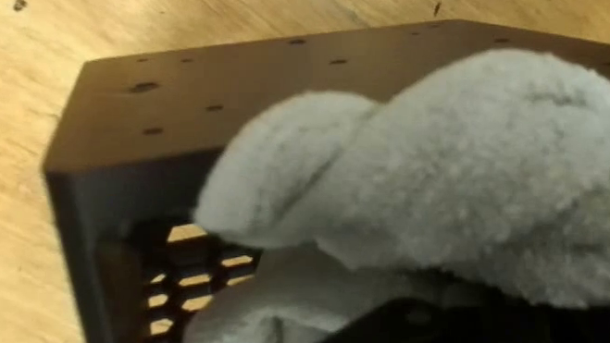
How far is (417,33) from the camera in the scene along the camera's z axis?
27.4cm

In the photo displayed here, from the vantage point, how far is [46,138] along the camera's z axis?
314 mm

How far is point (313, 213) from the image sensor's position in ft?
0.41

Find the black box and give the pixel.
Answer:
(239,85)

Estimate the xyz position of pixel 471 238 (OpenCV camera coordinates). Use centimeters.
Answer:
(2.9, 1.2, 11.7)

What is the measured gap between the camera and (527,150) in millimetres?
111

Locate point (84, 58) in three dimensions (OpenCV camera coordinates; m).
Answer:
(-0.093, -0.048, 0.306)

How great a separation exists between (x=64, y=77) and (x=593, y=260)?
0.829 ft

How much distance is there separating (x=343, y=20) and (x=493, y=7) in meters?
0.07

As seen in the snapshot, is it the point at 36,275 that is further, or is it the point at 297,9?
the point at 36,275

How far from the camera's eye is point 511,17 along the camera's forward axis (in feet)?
1.02

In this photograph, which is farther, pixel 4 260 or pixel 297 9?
pixel 4 260

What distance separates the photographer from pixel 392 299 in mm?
123

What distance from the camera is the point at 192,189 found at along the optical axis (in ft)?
0.44

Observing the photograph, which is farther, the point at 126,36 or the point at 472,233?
the point at 126,36

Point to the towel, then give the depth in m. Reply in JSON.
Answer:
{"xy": [479, 177], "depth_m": 0.113}

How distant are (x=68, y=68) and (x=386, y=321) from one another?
0.23m

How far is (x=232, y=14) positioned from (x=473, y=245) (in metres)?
0.21

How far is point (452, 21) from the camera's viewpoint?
0.982 feet
